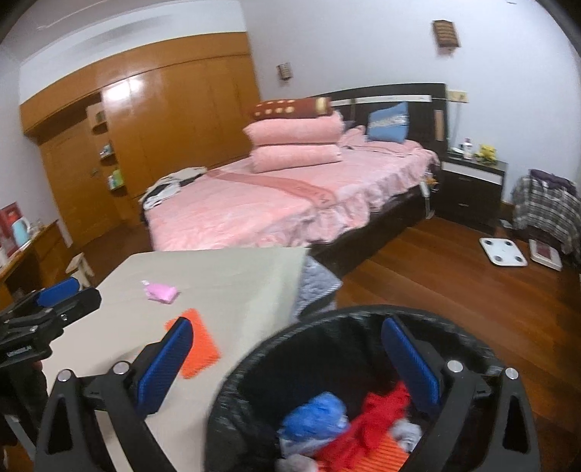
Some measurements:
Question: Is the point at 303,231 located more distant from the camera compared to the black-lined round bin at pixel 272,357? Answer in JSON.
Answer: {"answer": true}

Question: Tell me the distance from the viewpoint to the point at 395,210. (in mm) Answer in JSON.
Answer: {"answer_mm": 1267}

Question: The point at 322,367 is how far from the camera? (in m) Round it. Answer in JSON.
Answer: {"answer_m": 0.29}

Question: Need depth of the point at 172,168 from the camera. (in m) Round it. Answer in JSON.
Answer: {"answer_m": 2.92}

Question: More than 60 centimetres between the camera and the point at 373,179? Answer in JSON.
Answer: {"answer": true}

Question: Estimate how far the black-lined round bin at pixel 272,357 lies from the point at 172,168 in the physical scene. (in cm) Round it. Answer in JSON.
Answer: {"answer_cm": 330}

